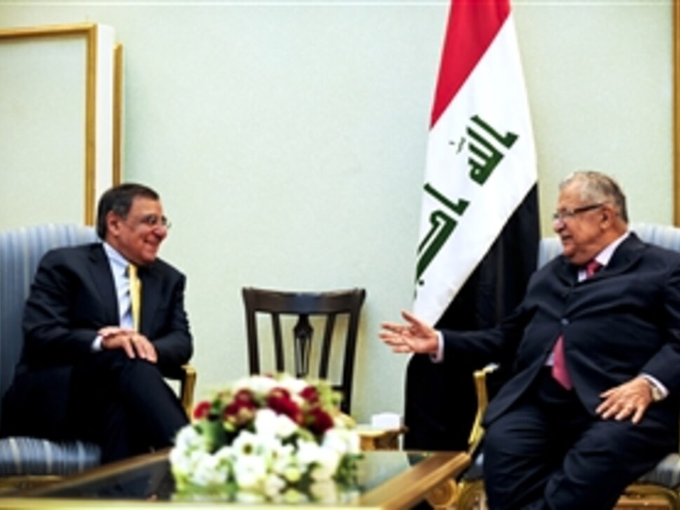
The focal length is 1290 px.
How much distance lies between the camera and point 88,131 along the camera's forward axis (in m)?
5.47

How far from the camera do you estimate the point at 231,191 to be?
5616 millimetres

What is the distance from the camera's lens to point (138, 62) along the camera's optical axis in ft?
18.6

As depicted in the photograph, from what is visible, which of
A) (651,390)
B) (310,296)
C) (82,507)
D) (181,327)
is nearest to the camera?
(82,507)

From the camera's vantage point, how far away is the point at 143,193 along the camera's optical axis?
443 centimetres

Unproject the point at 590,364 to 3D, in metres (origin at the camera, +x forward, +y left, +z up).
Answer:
(3.81, -0.74, -0.32)

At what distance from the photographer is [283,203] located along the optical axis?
5560 mm

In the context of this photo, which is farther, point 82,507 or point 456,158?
point 456,158

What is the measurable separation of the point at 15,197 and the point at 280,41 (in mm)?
1351

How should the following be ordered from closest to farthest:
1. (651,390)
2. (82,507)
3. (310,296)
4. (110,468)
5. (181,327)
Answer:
(82,507)
(110,468)
(651,390)
(181,327)
(310,296)

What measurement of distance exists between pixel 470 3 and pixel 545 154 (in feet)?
2.24

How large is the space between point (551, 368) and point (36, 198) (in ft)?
8.68

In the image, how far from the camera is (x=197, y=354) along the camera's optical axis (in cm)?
563

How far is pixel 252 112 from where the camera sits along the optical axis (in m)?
5.60

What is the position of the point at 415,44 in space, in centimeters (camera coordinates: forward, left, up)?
(543, -32, 89)

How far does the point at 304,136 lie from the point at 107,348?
6.00 feet

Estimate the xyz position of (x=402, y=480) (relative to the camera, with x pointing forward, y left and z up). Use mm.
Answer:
(2755, -134, -482)

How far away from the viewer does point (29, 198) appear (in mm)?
5618

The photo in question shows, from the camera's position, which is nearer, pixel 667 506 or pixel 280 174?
pixel 667 506

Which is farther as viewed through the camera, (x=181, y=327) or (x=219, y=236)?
(x=219, y=236)

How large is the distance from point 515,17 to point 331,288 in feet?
4.49

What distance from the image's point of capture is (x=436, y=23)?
5.42 metres

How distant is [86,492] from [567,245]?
2.06m
